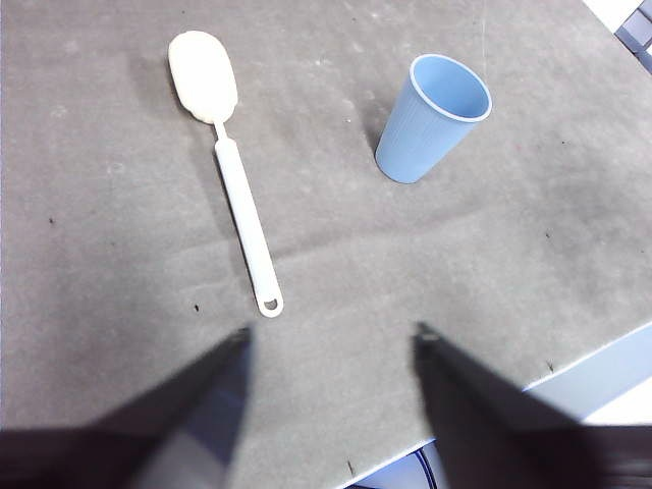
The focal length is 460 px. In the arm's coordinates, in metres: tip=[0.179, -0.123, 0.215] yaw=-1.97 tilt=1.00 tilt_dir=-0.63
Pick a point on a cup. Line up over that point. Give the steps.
Cup: pixel (420, 124)
Where the gripper would land: (227, 464)
Offset right in the image ≈ 0.123 m
Offset up in the image ≈ 0.266 m
Image right, in the arm's axes = (cos(yaw), sin(yaw)) = (cos(-1.97), sin(-1.97)) = (-0.389, -0.921)
Image up, in the arm's axes = (-sin(yaw), cos(yaw)) = (0.921, -0.389)
Move = offset right · image right + offset up · image up = 0.123 · (-0.389, -0.921) + 0.266 · (0.921, -0.389) = (0.197, -0.217) m
New position = tip + move = (0.179, -0.123) + (0.197, -0.217) = (0.376, -0.340) m
Distance to move = √(0.197² + (-0.217)²) = 0.293 m
Lined up before moving (within 0.02 m)? 0.293 ≥ 0.02, so no
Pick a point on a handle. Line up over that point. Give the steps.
Handle: pixel (252, 238)
Where the gripper would land: (227, 464)
Offset right in the image ≈ -0.004 m
Offset up in the image ≈ 0.161 m
Image right, in the arm's axes = (cos(yaw), sin(yaw)) = (cos(-1.97), sin(-1.97)) = (-0.389, -0.921)
Image up, in the arm's axes = (-sin(yaw), cos(yaw)) = (0.921, -0.389)
Move = offset right · image right + offset up · image up = -0.004 · (-0.389, -0.921) + 0.161 · (0.921, -0.389) = (0.150, -0.059) m
New position = tip + move = (0.179, -0.123) + (0.150, -0.059) = (0.329, -0.182) m
Distance to move = √(0.150² + (-0.059)²) = 0.161 m
Lined up before moving (within 0.02 m)? 0.161 ≥ 0.02, so no
